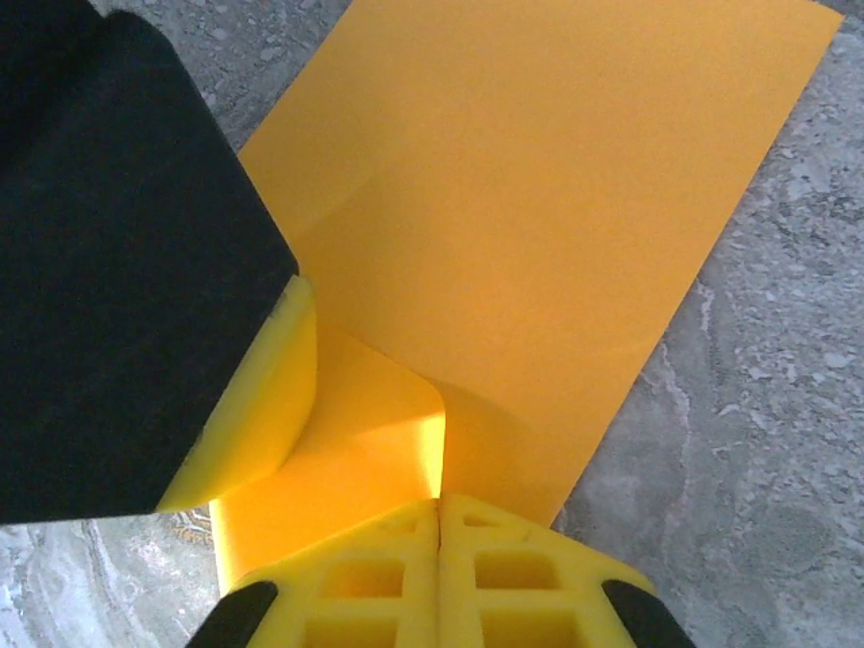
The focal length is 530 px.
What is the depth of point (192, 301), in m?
0.063
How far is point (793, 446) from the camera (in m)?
0.092
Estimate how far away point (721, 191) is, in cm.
10.4
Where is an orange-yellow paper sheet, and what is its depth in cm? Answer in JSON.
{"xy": [502, 182], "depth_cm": 11.1}
